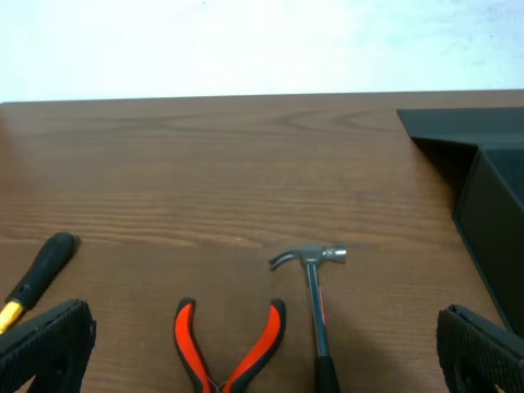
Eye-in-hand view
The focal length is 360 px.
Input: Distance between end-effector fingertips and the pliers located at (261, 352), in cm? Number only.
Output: 15.8
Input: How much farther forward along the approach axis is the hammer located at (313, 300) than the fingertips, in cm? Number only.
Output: 13.9
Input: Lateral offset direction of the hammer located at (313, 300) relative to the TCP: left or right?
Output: right
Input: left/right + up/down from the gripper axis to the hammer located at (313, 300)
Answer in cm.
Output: right by 3.7, then down by 12.0
